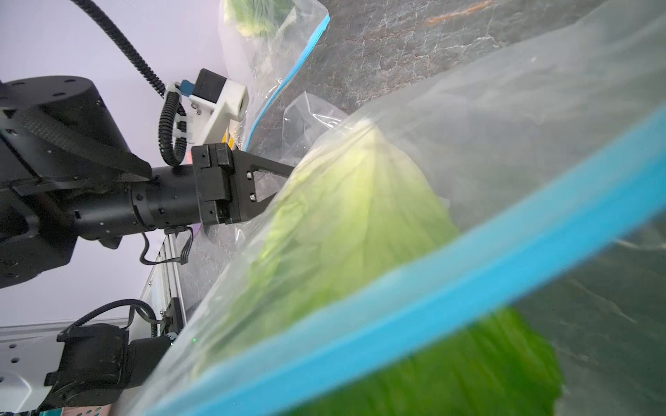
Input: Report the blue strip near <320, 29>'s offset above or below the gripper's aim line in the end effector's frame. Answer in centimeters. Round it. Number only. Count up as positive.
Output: 13
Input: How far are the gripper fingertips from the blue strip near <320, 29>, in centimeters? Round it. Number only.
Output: 26
